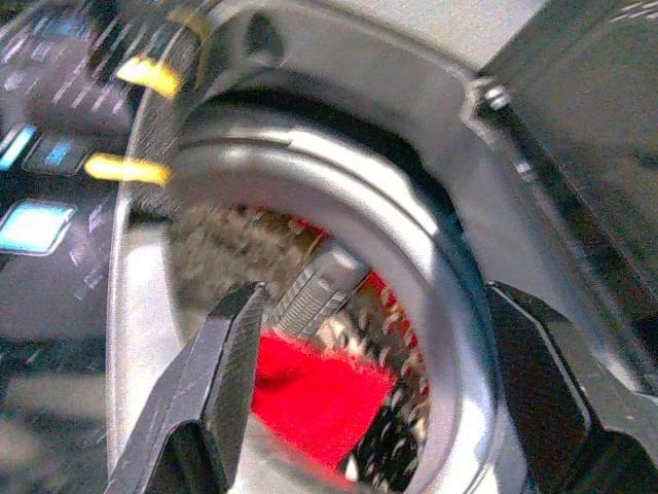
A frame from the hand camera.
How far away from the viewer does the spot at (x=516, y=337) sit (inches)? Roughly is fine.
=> 4
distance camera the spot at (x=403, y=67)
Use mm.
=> 403
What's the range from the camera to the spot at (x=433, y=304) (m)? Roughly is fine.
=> 0.47
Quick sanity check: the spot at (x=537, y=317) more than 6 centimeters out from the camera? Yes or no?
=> yes
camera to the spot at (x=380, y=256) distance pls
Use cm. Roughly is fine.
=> 53
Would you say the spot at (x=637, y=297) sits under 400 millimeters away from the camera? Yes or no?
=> yes
